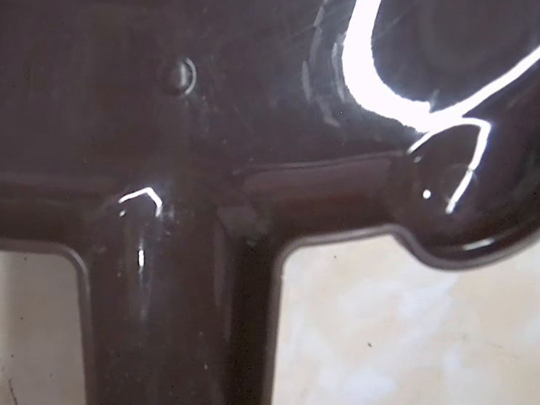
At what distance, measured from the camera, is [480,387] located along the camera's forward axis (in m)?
0.145

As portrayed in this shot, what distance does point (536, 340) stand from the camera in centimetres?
14.3

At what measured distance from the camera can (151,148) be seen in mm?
78

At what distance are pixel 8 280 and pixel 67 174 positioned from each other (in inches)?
1.95

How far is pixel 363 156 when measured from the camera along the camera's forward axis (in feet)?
0.282

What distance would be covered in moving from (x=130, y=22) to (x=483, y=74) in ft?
0.192

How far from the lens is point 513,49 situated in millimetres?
90

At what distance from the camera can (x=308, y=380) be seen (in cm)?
13.3

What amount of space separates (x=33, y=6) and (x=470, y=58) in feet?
0.233

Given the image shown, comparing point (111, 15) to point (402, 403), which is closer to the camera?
point (111, 15)

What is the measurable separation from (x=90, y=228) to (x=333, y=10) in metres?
0.051

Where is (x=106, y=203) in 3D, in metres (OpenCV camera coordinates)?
(-0.027, 0.000, 0.076)

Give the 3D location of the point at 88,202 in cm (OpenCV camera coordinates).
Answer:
(-3.0, 0.0, 7.5)

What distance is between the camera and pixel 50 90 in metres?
0.073

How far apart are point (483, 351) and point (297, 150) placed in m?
0.088

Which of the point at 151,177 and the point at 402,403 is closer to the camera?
the point at 151,177

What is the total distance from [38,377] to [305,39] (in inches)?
3.91

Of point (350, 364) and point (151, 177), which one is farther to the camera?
point (350, 364)

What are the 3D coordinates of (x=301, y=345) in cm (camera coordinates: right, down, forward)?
(0.7, 3.4, 12.9)

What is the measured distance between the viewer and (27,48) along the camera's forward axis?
0.233 ft

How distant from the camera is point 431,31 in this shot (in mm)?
86
